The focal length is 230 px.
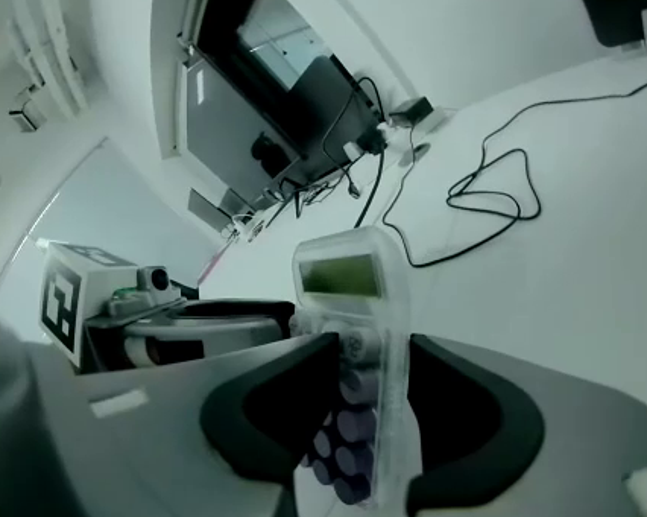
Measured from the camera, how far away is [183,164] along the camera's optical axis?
6.682ft

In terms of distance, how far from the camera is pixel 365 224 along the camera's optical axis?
0.33m

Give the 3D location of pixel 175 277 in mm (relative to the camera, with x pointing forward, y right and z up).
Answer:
(2139, -1433, -205)

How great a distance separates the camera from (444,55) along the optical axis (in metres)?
0.31

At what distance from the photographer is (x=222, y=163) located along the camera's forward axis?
2.569ft

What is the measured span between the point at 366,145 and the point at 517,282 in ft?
1.27

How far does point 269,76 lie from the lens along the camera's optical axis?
0.86 m

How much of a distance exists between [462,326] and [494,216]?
10.0 cm

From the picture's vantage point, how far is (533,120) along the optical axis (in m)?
0.17

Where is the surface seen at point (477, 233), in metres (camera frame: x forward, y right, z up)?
(0.165, 0.130, 0.019)

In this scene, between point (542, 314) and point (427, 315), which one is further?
point (427, 315)

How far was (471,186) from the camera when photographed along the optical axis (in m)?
0.20

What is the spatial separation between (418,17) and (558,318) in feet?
1.74

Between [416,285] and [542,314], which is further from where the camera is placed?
[416,285]

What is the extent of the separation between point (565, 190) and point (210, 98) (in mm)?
681

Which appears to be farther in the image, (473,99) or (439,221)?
(473,99)

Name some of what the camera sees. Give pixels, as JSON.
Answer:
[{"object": "calculator", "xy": [350, 309]}]

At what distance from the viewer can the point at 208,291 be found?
1048 millimetres
